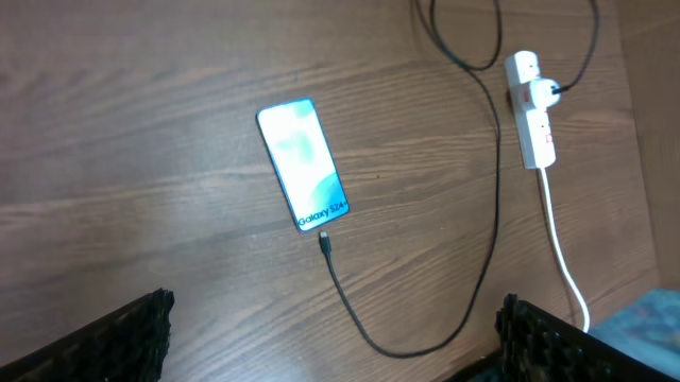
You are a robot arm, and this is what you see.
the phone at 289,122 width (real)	2.9 in
